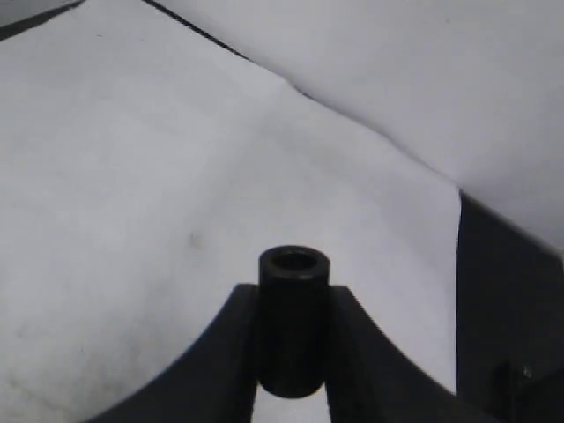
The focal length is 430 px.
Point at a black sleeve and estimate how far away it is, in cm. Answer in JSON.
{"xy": [293, 328], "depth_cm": 10.2}
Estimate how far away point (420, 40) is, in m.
0.546
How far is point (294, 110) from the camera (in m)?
0.636
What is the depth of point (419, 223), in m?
0.576
